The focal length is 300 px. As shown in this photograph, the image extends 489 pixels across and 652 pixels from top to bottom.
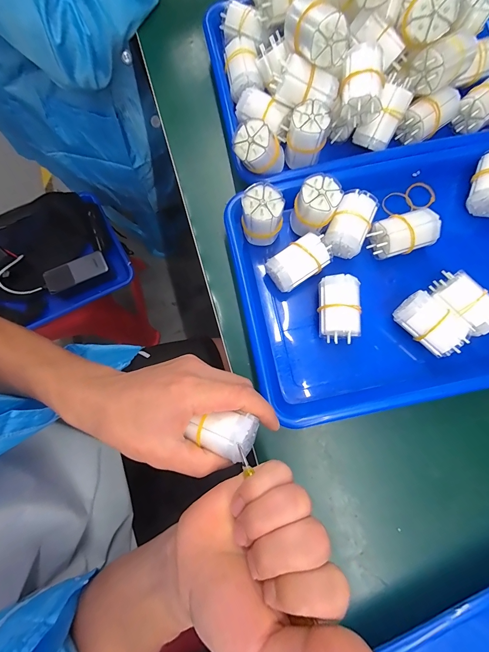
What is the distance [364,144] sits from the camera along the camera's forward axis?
1.069 ft

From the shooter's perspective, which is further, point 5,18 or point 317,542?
point 5,18

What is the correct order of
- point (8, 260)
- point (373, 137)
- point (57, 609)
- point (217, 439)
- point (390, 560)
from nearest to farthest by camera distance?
point (217, 439) → point (57, 609) → point (390, 560) → point (373, 137) → point (8, 260)

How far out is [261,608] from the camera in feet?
0.53

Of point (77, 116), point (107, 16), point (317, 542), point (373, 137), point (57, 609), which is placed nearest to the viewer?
point (317, 542)

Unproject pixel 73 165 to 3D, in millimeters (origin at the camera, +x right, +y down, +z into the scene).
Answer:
(-382, -359, 668)

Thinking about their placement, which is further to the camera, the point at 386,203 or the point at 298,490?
the point at 386,203

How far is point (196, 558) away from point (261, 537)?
4.8cm

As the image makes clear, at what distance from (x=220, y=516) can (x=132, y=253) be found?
1.00 m

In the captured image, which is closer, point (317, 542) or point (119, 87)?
point (317, 542)

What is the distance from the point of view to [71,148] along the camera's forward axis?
617mm

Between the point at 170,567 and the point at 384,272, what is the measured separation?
12.87 inches

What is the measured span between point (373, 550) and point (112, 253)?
694mm

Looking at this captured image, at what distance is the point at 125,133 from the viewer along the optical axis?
1.892 ft

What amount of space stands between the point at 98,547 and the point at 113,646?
0.421ft

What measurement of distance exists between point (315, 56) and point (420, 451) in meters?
0.39

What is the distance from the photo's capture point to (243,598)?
6.54 inches

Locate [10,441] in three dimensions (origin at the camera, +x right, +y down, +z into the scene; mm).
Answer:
(-198, 97, 253)

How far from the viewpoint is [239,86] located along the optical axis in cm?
33.3

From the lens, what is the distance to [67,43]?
0.36 metres

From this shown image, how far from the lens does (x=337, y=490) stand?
29.2cm

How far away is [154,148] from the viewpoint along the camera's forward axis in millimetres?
628

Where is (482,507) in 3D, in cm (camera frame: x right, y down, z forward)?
(22.8, 17.4, 28.6)
